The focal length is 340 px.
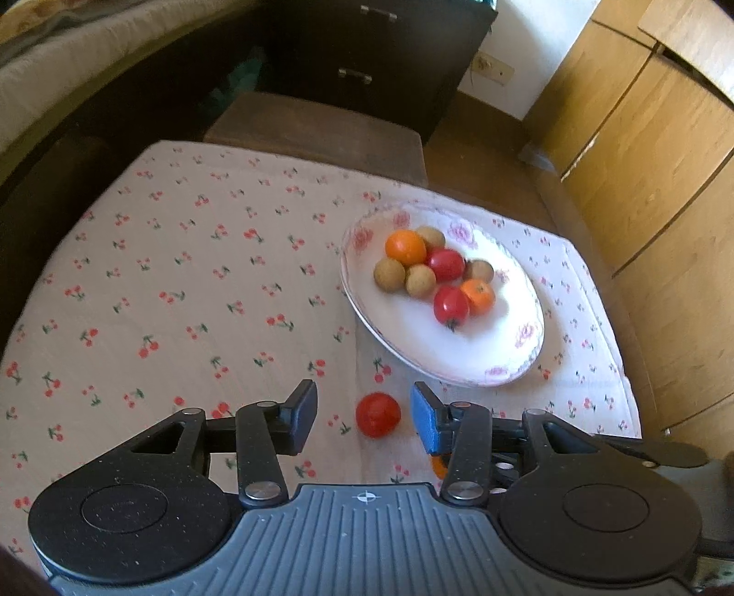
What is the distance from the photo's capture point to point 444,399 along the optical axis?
0.24m

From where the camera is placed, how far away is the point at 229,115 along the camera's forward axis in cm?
36.3

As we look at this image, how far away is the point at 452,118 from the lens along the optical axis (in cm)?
116.5

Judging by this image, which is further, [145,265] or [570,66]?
[570,66]

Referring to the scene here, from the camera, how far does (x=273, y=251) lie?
271 millimetres

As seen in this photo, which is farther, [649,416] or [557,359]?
[649,416]

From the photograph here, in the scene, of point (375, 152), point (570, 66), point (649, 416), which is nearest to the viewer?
point (375, 152)

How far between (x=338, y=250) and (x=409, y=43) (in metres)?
0.75

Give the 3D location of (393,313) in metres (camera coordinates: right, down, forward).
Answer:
(0.021, 0.002, 0.264)

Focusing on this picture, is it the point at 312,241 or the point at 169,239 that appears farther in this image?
the point at 312,241

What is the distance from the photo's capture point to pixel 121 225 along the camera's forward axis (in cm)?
23.0

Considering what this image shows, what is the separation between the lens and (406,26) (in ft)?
2.09

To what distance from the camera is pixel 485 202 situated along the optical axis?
911mm

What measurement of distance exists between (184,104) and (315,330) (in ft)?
1.53

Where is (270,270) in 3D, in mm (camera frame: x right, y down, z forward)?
(-74, -32, 259)

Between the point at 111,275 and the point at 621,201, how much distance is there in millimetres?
1051

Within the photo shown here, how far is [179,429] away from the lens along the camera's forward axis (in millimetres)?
84

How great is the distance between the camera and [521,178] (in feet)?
3.62

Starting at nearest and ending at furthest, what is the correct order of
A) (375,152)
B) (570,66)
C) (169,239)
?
1. (169,239)
2. (375,152)
3. (570,66)

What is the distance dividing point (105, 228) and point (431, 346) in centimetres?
28.9

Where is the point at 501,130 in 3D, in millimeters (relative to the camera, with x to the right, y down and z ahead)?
(562, -751, 1212)

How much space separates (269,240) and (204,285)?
0.236ft

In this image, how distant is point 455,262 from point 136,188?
30.4cm
